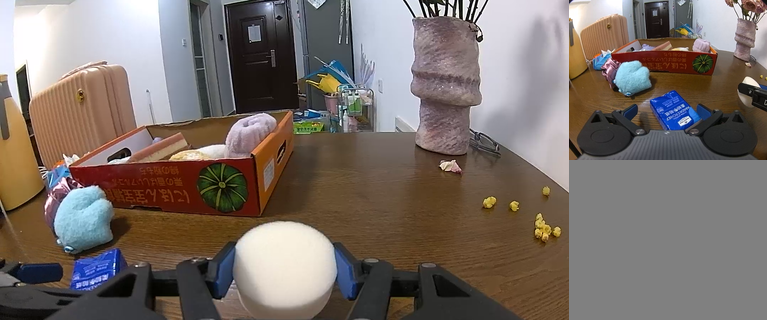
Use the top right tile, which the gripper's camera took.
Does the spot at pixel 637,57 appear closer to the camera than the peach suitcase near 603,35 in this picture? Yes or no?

Yes

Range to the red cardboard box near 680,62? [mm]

250

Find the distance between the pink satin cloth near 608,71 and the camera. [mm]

190

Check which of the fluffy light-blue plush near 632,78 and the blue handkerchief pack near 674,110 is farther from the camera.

fluffy light-blue plush

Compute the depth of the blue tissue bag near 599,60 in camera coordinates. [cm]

32.4

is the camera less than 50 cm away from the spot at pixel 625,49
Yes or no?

Yes

